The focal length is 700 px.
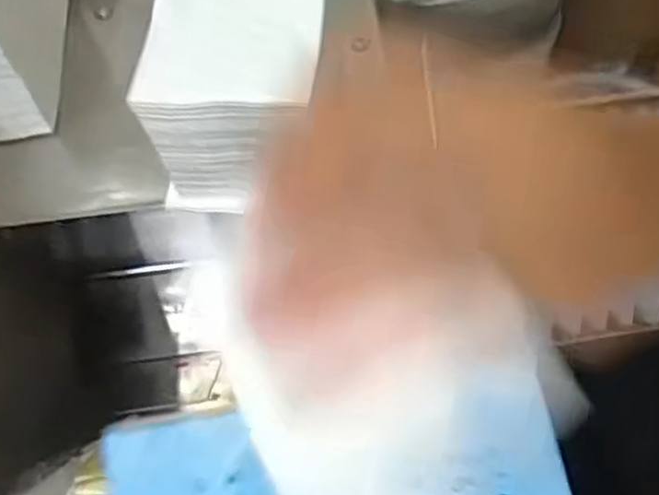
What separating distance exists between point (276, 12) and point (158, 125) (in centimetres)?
6.3

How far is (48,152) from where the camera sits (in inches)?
14.42

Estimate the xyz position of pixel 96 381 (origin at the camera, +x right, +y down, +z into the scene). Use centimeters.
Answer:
(-14.2, 8.2, 43.9)

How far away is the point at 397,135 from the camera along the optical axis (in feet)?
0.830

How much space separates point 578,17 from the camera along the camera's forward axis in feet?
3.702

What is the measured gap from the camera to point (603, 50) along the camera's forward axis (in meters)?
1.176

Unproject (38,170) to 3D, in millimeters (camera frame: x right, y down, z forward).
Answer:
(-148, -39, 368)

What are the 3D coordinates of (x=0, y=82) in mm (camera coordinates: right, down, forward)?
(-142, -72, 314)

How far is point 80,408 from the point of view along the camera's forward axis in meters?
0.432

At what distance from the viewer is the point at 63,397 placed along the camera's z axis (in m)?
0.430

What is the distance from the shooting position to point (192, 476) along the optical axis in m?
0.260

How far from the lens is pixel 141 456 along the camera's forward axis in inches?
10.42

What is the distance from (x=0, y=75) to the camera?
31.0 cm

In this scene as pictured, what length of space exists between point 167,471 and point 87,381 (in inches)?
7.70
